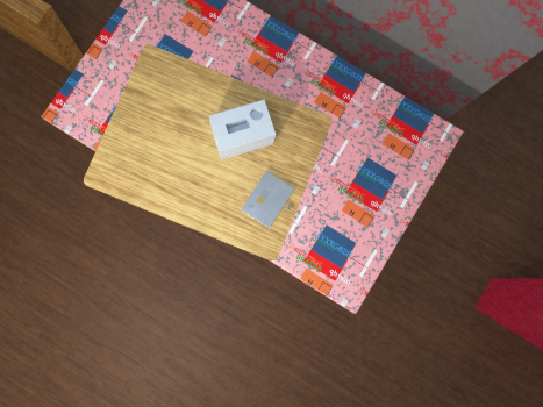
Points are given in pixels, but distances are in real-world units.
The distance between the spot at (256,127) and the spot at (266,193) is 17.3cm.
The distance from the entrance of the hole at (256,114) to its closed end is 1.6cm.
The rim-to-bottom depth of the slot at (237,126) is 3.2cm.
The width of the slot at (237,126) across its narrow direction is 2.6cm.
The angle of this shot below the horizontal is 78 degrees.
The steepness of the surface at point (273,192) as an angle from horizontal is 0 degrees.
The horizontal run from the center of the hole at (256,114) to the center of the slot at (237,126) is 5.6cm.
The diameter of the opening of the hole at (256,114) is 3.2cm.
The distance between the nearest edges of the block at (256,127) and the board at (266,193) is 6.7cm.
